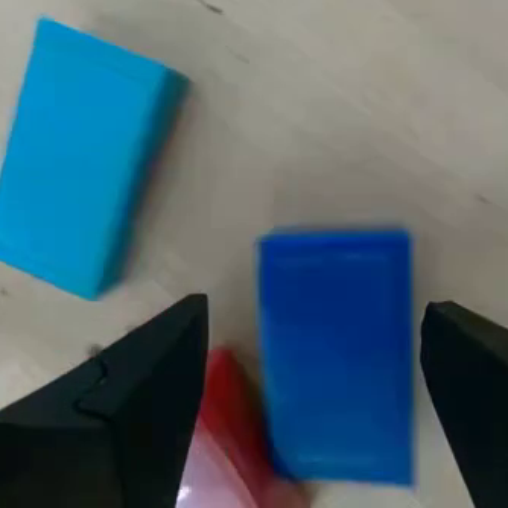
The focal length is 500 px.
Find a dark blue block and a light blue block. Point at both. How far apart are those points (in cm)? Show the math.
Dark blue block: at (336, 358), depth ≈ 10.5 cm
Light blue block: at (79, 158), depth ≈ 11.2 cm
Difference in the image plane ≈ 7.2 cm
Depth difference = 11.2 - 10.5 = 0.7 cm
Distance = √(difference in the image plane² + depth difference²) = √(7.2² + 0.7²) = 7.2 cm
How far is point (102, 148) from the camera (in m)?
0.110
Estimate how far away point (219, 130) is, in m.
0.122
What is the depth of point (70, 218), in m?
0.115
